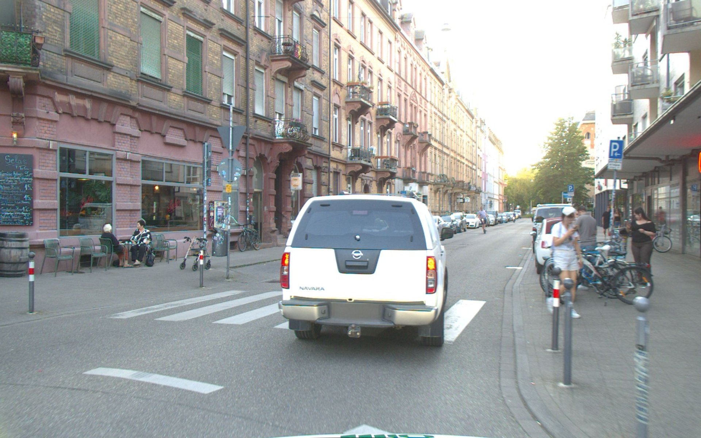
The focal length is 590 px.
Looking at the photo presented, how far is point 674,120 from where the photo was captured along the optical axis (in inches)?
568

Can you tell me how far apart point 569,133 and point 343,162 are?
148 feet

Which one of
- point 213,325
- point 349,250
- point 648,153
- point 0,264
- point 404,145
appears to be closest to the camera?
point 349,250

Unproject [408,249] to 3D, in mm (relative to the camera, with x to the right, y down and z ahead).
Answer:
(548, 337, 6142)

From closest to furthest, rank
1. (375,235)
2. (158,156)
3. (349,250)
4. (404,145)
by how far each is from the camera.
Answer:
(349,250) → (375,235) → (158,156) → (404,145)

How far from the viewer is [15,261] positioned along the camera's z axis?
1322 cm

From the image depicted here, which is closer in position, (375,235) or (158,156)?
(375,235)

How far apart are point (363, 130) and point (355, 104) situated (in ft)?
13.2

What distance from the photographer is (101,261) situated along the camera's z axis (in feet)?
52.5

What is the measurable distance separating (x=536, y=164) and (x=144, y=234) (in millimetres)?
64403

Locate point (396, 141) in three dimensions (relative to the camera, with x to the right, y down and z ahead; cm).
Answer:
(320, -566, 4710)

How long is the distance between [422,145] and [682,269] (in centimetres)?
4069

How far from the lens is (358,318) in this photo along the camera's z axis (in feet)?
20.2

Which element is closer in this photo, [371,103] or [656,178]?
[656,178]

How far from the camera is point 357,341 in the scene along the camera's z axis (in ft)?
20.3

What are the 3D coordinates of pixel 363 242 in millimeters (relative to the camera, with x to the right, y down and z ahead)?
(71, 271, 6276)

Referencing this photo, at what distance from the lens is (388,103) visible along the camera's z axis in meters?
41.6

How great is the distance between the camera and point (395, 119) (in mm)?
43103

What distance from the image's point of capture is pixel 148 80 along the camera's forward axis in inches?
705

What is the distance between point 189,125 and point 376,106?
23250 millimetres

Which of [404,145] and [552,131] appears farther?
[552,131]

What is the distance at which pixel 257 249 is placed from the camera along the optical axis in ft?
76.8

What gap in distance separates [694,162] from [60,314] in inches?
768
